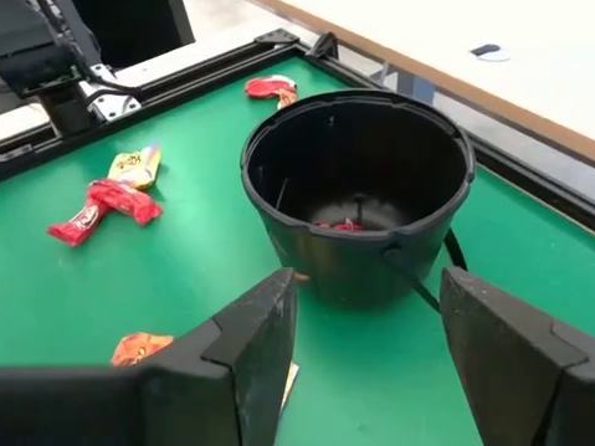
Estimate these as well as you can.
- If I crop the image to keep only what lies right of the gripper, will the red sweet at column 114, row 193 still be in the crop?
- no
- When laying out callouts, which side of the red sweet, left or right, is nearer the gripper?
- right
